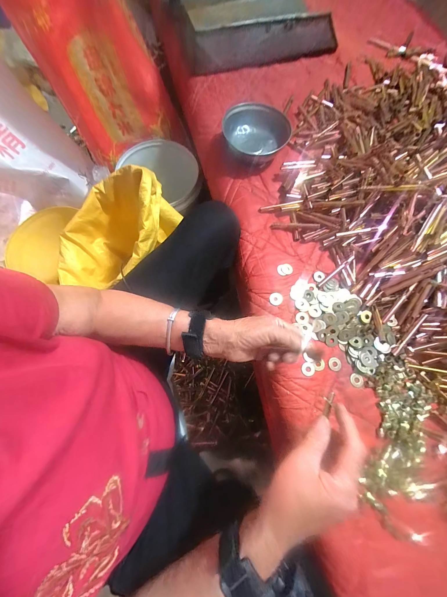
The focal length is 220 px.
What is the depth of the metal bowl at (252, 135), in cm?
48.3
